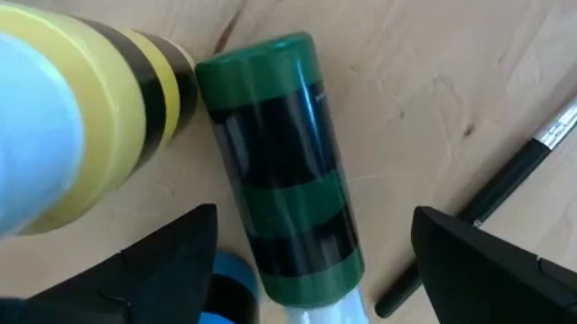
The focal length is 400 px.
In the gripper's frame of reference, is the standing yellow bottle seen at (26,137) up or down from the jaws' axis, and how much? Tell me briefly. Approximately 0.042 meters up.
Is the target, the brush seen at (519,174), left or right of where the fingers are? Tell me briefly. It's right for the brush seen at (519,174).
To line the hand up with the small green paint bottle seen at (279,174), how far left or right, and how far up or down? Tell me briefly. 0.009 meters left and 0.014 meters up, roughly.
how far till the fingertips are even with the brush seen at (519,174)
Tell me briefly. 0.028 meters forward.
